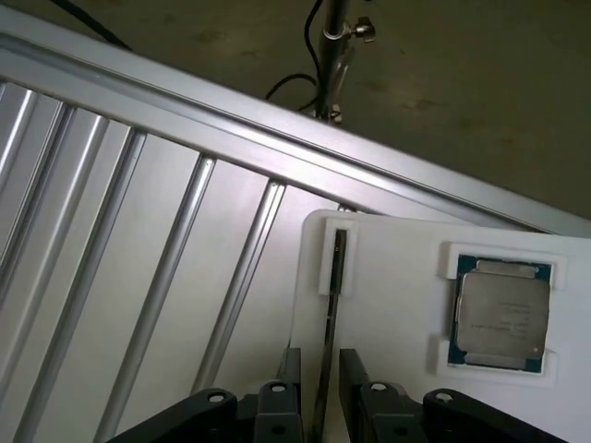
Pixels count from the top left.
The z-distance from the camera to the surface at (264,376) is one hundred ninety-two millimetres.
Of the white holder near (397,368) and the surface at (128,23), nearest the camera position is the white holder near (397,368).
The camera is separated from the processor near (498,317) by one hundred seventy-two millimetres.
Taking depth into account, the processor near (498,317) and the white holder near (397,368) are fifty-five millimetres apart.
From the lens, the surface at (218,376) is about one hundred ninety-two millimetres away.
Along the camera's viewing axis, the surface at (510,355) is one hundred seventy-two millimetres out.
Measured from the camera, the surface at (442,120) sits behind the surface at (448,291) by eight hundred eighty-seven millimetres.
The surface at (442,120) lies at a distance from the surface at (128,23) of about nine hundred seventy-three millimetres.
